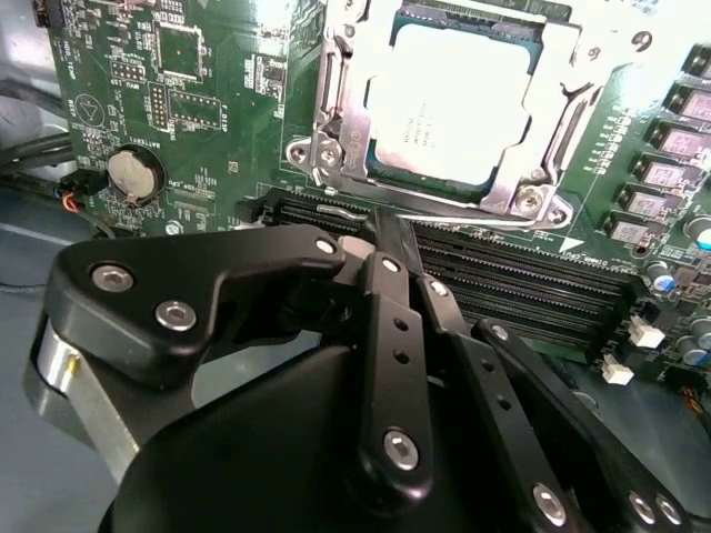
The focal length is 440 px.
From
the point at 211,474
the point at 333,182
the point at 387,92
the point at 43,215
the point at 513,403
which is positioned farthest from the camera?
the point at 43,215

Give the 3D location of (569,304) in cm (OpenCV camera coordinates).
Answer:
(8.3, 1.6, 16.8)

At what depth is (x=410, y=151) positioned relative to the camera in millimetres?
145

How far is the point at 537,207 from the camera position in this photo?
0.149 m

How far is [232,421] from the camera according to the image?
66 millimetres

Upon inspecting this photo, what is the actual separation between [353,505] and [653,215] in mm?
134

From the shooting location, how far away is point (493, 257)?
0.165 meters

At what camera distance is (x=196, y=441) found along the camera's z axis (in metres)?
0.061

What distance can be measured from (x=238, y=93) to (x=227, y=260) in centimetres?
8.8

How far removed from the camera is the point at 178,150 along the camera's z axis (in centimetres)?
17.2

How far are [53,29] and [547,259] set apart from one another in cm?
19.7

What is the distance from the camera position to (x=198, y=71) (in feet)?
0.502

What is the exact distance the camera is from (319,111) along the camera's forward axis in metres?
0.145

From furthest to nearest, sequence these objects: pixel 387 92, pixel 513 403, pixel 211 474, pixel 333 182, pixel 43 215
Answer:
1. pixel 43 215
2. pixel 333 182
3. pixel 387 92
4. pixel 513 403
5. pixel 211 474

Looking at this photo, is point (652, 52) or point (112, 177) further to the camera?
point (112, 177)

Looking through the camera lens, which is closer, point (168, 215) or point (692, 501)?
point (692, 501)

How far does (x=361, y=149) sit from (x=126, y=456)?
0.372 feet

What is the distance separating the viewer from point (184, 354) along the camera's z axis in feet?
0.227

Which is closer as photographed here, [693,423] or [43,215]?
[693,423]

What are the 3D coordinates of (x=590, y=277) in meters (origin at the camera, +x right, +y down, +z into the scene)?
(0.087, 0.005, 0.160)

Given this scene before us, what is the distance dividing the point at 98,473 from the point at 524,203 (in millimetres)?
155

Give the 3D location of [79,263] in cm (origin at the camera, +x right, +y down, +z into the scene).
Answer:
(-4.6, 0.0, 7.3)

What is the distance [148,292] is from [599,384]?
7.04 inches
